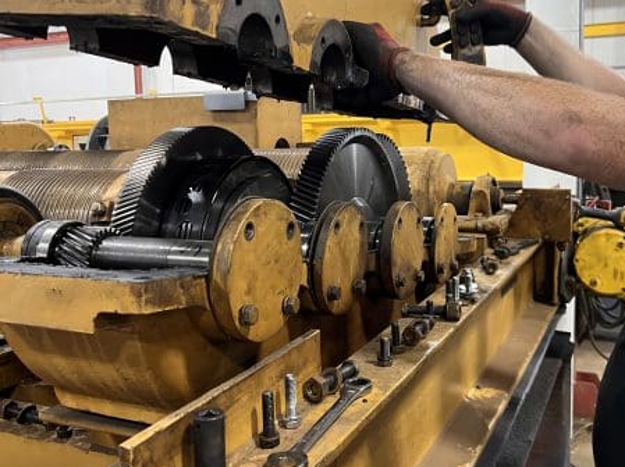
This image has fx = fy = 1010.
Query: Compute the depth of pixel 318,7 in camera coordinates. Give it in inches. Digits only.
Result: 68
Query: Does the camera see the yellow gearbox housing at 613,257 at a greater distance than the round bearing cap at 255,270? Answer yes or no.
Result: Yes
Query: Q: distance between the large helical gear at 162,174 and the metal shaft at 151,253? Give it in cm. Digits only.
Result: 26
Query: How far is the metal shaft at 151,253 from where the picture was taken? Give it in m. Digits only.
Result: 1.54
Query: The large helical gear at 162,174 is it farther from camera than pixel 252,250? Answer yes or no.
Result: Yes
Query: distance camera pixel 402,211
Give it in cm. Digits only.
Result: 194
